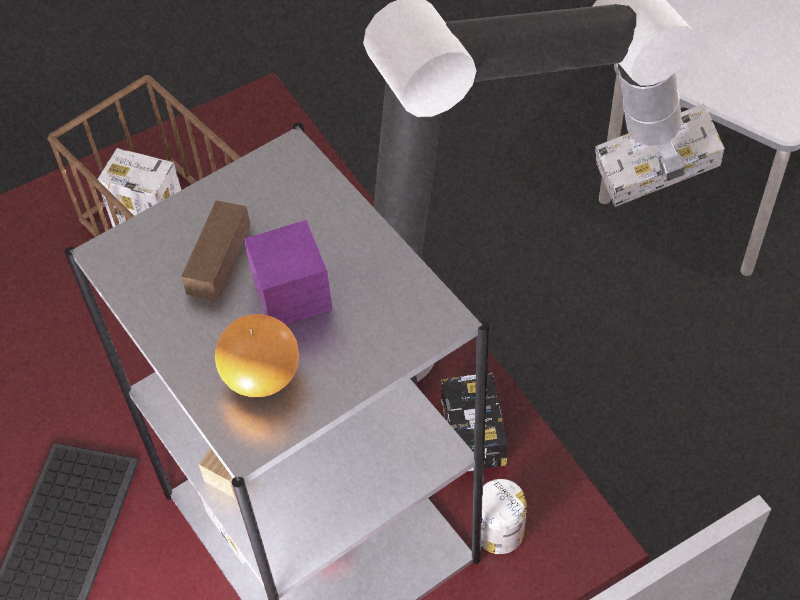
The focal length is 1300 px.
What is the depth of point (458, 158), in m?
3.241
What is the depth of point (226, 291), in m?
1.324
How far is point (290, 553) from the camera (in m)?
1.461
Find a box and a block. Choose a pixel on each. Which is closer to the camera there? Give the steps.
Box: at (640, 162), depth ~ 184.1 cm
Block: at (216, 250), depth ~ 131.5 cm
Depths: 131.5 < 184.1
Closer to the camera: block
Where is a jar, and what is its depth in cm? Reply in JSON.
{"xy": [502, 516], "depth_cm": 168.6}
